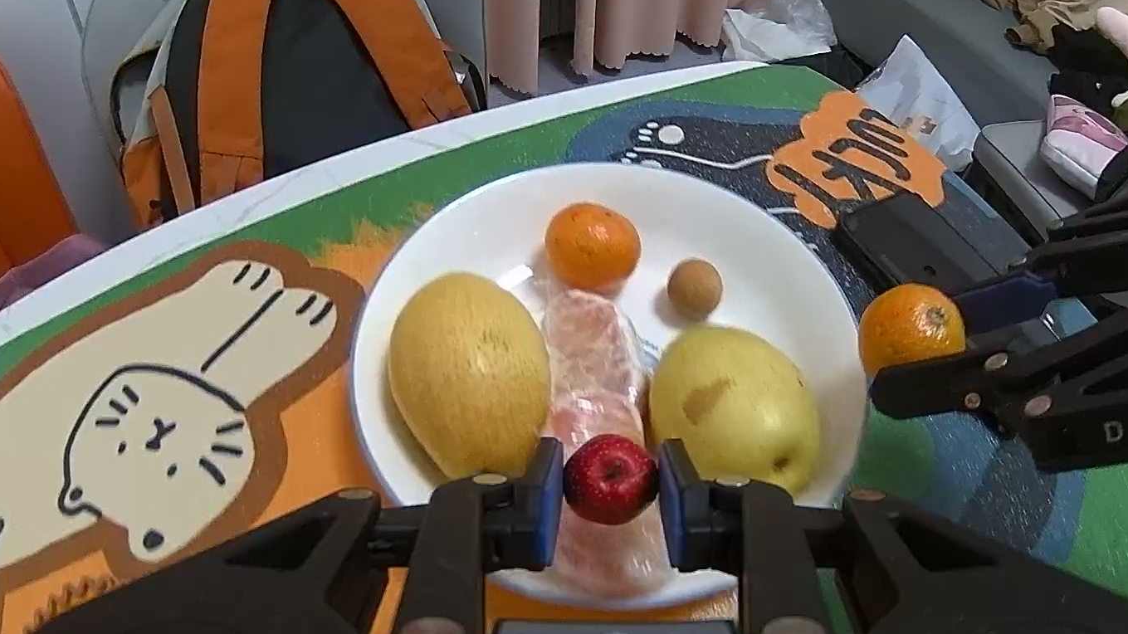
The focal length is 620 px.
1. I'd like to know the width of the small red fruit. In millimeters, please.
I'd put it at 23mm.
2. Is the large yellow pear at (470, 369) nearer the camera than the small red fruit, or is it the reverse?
The small red fruit, it seems.
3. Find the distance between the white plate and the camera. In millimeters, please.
Roughly 277mm.
